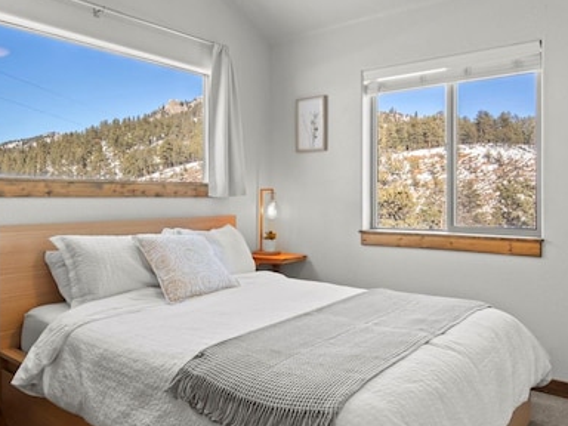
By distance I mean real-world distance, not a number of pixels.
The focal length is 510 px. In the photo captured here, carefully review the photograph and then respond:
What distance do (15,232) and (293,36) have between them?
266 centimetres

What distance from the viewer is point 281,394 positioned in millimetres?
1480

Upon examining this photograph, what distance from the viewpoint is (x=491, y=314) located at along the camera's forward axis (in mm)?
2335

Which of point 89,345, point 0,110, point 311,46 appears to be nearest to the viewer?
point 89,345

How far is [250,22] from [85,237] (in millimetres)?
2338

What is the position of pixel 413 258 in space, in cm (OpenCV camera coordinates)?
(92, 32, 360)

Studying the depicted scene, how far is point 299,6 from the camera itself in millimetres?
3837

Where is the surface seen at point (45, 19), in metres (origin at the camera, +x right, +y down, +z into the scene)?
(-1.39, -1.12, 2.92)

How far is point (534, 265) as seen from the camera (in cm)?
310

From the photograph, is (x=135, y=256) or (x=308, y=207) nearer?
(x=135, y=256)

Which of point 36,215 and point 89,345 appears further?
point 36,215

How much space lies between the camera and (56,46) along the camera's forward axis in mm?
3048

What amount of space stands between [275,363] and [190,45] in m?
2.78

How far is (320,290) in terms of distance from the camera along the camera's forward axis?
286 centimetres

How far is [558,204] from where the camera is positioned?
3.02 metres

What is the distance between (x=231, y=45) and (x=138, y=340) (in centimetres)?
275

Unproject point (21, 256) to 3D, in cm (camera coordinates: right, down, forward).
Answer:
(-141, 23, 273)

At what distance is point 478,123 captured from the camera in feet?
11.3

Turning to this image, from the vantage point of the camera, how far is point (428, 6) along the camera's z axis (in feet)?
11.4

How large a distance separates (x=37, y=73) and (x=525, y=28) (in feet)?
9.76

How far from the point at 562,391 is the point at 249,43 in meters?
3.36

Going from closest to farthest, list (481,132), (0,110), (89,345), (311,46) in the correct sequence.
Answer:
(89,345) < (0,110) < (481,132) < (311,46)
